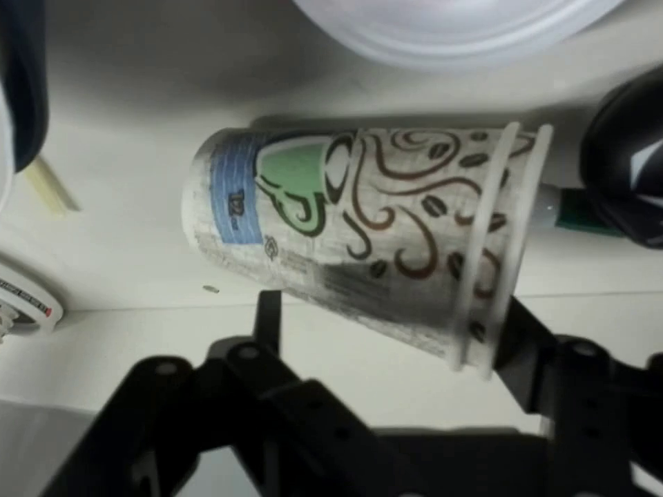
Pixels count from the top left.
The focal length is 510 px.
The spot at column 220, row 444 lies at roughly 11.6 cm from the camera.
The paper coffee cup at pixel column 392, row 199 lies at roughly 14.0 cm from the camera.
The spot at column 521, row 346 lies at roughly 14.1 cm from the camera.
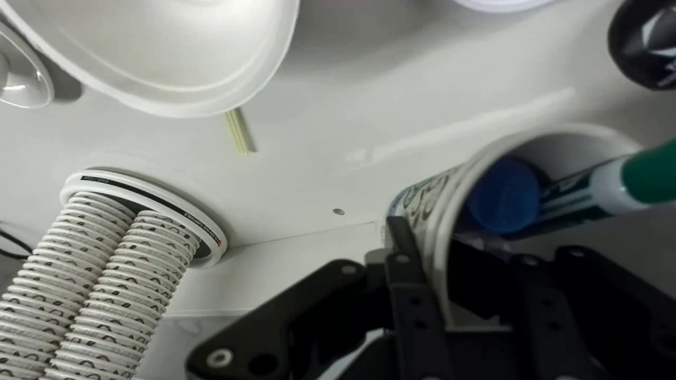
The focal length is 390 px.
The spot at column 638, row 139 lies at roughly 27.5 cm from the camera.
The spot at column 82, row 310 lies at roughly 44.0 cm from the camera.
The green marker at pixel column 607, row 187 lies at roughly 12.7 cm from the camera.
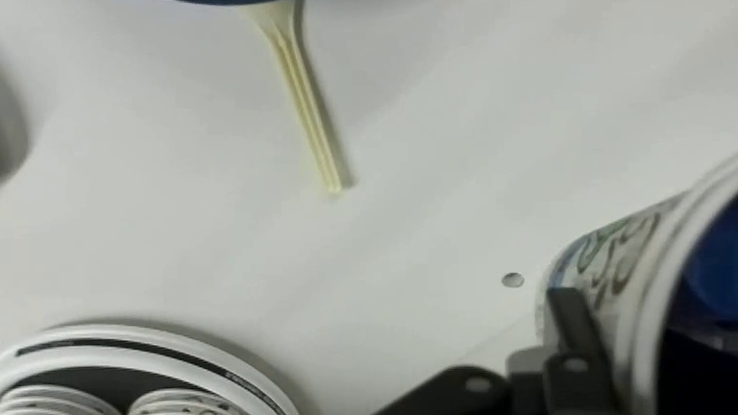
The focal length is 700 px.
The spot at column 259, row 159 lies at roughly 40.1 cm from the camera.
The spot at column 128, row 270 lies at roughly 46.1 cm from the camera.
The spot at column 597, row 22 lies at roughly 33.5 cm from the camera.
